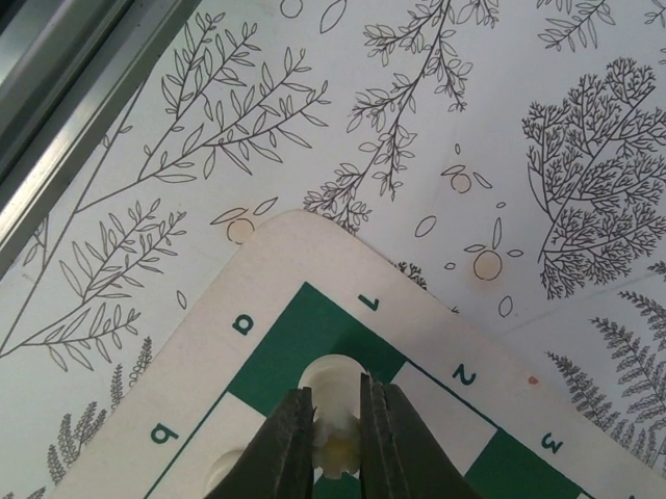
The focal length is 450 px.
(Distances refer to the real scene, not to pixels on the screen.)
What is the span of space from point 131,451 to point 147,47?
108 mm

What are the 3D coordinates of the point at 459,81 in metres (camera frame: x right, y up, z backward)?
(0.036, 0.048, -0.128)

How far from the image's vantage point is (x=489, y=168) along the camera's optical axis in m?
0.130

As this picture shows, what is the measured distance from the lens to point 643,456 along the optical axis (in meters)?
0.143

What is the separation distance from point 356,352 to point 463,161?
0.207ft

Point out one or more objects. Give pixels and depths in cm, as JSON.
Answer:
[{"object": "board", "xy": [205, 312], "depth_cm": 12.1}]

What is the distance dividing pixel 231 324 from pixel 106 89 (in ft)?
0.228

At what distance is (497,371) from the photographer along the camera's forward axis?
0.439 feet

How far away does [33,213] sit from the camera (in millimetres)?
115

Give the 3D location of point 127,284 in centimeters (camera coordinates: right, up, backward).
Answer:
(-5.5, -0.9, -11.9)

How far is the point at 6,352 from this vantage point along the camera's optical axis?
0.379ft

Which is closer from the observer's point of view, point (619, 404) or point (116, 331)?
point (116, 331)

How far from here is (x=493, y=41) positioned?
5.06 inches

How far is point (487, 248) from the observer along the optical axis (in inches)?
5.18

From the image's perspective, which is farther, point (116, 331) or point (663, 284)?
point (663, 284)

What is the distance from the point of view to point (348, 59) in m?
0.123

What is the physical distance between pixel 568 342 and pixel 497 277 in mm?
32
